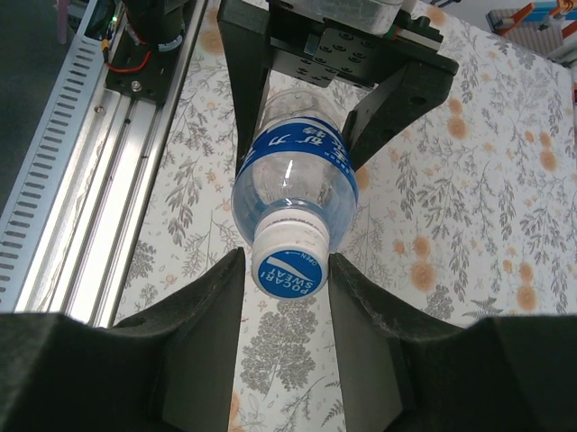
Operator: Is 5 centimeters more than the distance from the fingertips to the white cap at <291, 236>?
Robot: Yes.
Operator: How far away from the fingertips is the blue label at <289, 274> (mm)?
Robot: 17 millimeters.
